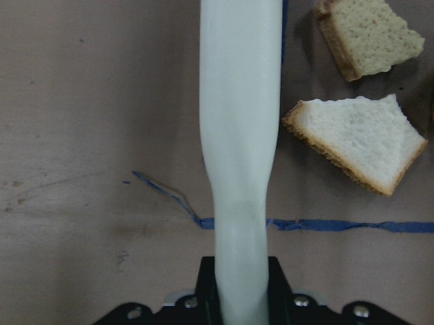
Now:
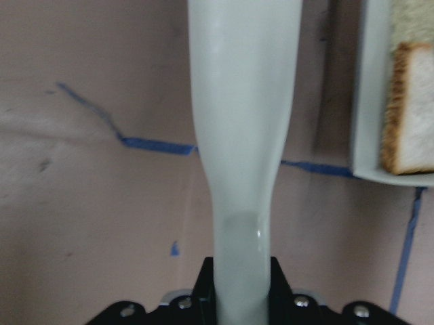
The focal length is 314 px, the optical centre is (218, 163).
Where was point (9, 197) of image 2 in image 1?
[90, 291]
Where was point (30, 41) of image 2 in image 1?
[103, 134]
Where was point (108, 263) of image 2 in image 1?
out of view
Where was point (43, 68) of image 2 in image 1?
[118, 159]
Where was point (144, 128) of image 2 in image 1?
hidden
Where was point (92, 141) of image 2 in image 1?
[170, 227]
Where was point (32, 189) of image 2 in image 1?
[112, 281]
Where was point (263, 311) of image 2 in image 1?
moved
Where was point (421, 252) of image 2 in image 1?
out of view
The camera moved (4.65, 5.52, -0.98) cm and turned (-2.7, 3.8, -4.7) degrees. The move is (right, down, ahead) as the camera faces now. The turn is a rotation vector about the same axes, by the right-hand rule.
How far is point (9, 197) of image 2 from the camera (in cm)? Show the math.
Same point in image 1: (90, 291)
Lens distortion: small
With the camera's turn undone = (90, 291) rotated by (2.7, -3.8, 4.7) degrees = (58, 266)
Disparity in y = 266 - 197 = 69 px
Pixels from centre = 266 - 163 = 103 px
Depth = (focal length × move down - pixels from centre × move ahead) / disparity = (314 × 5.52 - 103 × (-0.98)) / 69 = (1733.28 - (-100.94)) / 69 = 1834.22 / 69 = 26.6 cm
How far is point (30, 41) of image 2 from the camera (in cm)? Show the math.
Same point in image 1: (103, 134)
Lens distortion: small
With the camera's turn undone = (103, 134) rotated by (2.7, -3.8, 4.7) degrees = (81, 107)
Disparity in y = 107 - 41 = 66 px
Pixels from centre = 107 - 163 = -56 px
Depth = (focal length × move down - pixels from centre × move ahead) / disparity = (314 × 5.52 - (-56) × (-0.98)) / 66 = (1733.28 - 54.88) / 66 = 1678.4 / 66 = 25.4 cm
